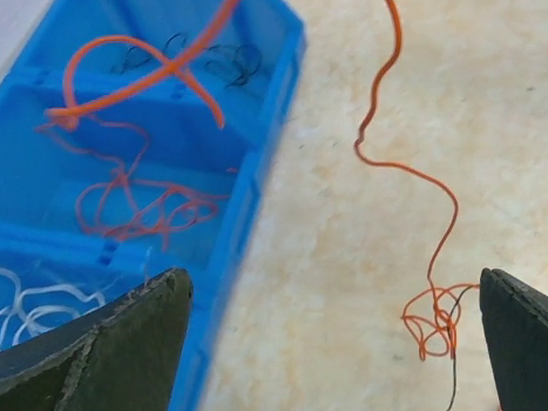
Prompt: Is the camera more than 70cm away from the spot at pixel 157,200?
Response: no

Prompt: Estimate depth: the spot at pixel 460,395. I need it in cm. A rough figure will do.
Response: 39

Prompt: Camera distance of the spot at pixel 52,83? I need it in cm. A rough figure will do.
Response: 48

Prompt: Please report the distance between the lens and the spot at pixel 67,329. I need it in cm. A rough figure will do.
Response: 10

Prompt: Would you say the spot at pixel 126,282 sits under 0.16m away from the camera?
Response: no

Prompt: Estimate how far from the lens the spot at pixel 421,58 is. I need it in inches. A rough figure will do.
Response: 22

